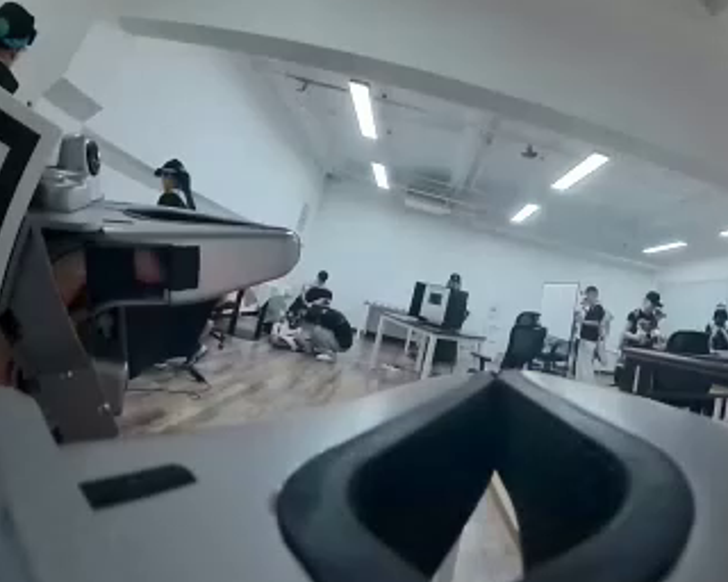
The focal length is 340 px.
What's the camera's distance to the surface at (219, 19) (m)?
About 1.61 m.
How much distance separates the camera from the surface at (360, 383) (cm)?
That's 380 cm.
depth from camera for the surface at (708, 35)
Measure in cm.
Looks like 110 cm.
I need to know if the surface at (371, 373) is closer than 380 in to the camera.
yes
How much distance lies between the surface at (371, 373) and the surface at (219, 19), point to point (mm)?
I'd say 3699 mm.
